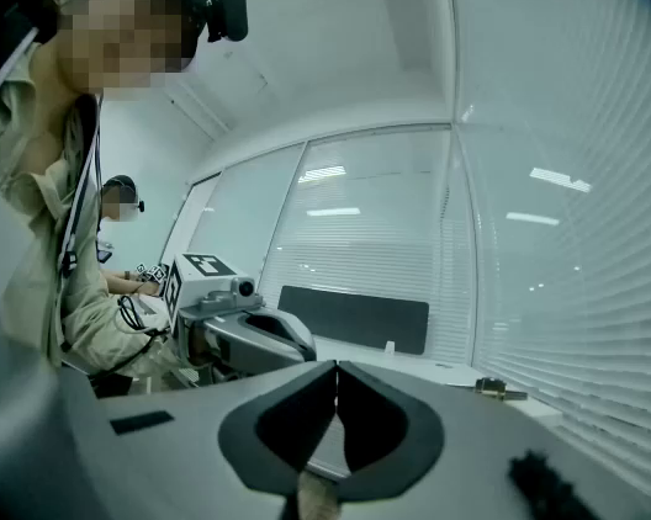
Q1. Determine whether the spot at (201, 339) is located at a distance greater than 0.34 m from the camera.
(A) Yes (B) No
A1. B

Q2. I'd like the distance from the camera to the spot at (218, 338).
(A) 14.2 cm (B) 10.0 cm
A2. A

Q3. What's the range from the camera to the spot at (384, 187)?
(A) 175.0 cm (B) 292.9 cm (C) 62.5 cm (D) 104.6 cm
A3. D

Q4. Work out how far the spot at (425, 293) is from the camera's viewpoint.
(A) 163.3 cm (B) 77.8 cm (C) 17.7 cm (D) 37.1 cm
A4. B

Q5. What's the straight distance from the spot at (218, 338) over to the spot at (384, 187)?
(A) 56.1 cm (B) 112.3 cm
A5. B

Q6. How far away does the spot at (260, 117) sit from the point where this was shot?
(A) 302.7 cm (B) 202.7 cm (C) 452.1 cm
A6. B

